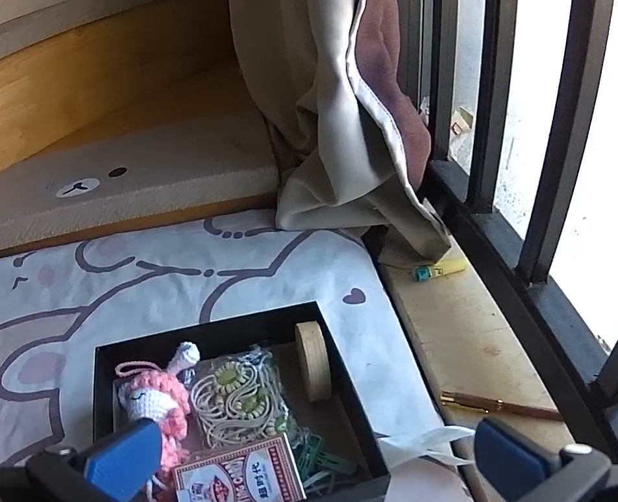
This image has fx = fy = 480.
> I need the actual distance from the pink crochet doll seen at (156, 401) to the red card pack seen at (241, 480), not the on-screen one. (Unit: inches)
3.9in
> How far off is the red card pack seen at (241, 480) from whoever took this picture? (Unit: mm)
299mm
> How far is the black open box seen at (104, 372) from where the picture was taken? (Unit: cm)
37.1cm
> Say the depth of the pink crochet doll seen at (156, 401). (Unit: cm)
35.2cm
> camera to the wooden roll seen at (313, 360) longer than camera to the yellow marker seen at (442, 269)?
No
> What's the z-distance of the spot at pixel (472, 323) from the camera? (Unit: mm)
541mm
